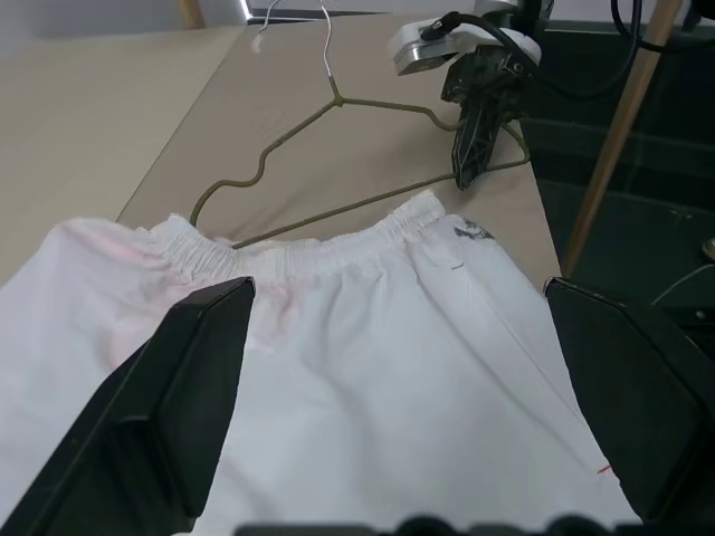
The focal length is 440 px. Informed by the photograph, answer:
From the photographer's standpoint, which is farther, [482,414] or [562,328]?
[482,414]

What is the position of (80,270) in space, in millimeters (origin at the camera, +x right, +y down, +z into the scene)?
(-189, 1, 304)

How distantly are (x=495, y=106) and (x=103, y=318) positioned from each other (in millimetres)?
324

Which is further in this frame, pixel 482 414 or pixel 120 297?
pixel 120 297

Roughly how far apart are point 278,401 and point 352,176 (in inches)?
8.93

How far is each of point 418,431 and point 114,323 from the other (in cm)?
20.4

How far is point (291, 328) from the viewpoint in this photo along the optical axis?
0.909 feet

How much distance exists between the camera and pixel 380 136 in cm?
44.3

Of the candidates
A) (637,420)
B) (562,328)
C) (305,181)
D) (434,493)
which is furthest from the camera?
(305,181)

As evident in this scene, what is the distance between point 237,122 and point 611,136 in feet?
2.27

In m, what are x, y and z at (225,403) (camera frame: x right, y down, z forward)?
(-0.024, 0.026, 0.084)

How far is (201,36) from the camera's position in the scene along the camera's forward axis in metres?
0.69

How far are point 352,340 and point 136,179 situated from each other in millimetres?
303

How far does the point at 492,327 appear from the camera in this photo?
265 mm

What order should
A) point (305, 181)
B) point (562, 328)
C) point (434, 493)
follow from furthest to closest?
point (305, 181) → point (434, 493) → point (562, 328)

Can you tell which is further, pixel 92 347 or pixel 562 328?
pixel 92 347

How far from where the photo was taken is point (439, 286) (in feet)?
0.95

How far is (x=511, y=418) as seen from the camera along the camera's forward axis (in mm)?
233

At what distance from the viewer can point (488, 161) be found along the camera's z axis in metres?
0.36

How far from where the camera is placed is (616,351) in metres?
0.08

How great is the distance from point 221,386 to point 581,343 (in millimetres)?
73

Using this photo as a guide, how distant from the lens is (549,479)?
210 mm

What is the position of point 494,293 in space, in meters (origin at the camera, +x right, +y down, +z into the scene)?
(0.091, 0.015, 0.274)
